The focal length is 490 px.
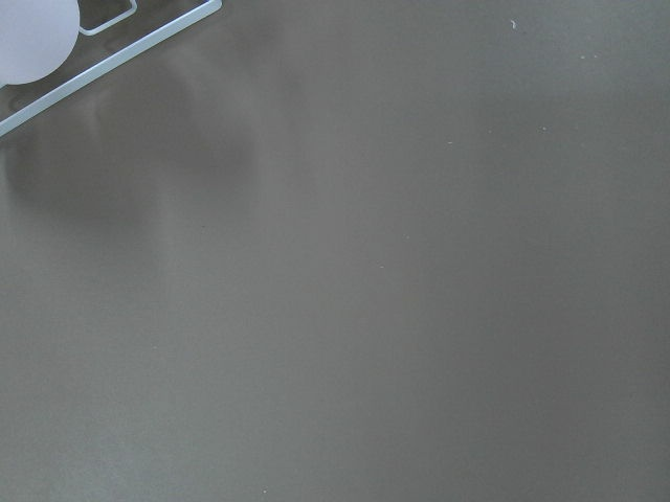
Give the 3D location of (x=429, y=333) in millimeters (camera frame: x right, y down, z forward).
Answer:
(72, 61, 374)

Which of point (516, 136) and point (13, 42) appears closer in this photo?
point (13, 42)

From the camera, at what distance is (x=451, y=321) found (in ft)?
1.229

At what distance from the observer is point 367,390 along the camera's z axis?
1.223ft

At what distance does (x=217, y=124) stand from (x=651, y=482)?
438 mm

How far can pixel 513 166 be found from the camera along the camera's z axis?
1.230 feet

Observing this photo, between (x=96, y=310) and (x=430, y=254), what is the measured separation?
255mm

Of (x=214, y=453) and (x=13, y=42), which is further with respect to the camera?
(x=214, y=453)

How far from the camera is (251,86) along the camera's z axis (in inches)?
14.47

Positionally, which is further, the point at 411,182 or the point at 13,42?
the point at 411,182

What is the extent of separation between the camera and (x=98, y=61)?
0.360 meters

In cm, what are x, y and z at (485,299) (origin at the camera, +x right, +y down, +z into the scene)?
(11.5, 3.5, 37.5)

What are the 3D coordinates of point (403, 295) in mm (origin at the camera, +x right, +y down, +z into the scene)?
(52, 32, 373)

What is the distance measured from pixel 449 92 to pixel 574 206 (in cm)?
13.1

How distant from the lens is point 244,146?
0.368m

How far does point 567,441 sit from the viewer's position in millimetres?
379

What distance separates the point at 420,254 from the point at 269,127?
5.91 inches

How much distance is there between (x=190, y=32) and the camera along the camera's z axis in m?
0.365

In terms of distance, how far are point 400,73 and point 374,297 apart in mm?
172

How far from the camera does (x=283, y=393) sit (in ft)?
1.215

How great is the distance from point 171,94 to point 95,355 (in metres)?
0.204
